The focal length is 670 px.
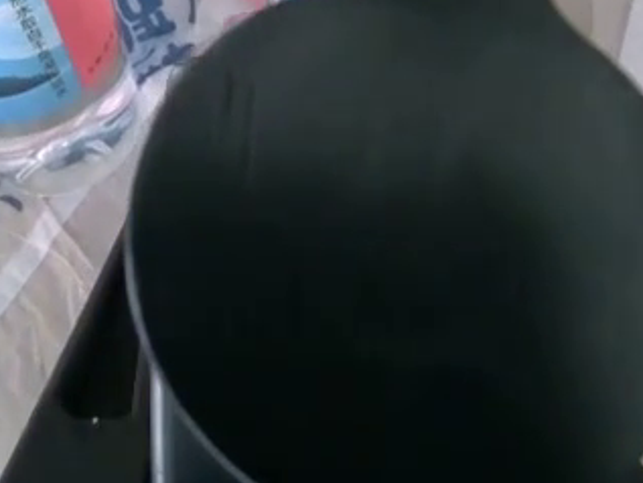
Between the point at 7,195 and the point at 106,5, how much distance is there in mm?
78

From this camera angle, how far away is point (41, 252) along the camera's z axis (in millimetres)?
202

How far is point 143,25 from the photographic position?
22.6cm

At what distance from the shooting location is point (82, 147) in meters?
0.195

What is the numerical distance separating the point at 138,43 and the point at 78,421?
0.179 metres

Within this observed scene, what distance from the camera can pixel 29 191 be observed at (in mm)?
206

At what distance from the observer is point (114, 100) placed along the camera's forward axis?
19.3cm

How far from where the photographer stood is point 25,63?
0.489ft

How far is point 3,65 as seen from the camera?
0.146 metres

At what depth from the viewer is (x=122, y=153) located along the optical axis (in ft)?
0.707

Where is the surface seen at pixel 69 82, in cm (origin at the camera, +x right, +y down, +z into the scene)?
(-6.6, -4.2, 16.6)

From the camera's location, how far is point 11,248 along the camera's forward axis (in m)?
0.200

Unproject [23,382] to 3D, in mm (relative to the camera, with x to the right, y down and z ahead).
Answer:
(-90, 43, 187)

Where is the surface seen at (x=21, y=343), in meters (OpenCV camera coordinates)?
(-0.092, 0.031, 0.191)
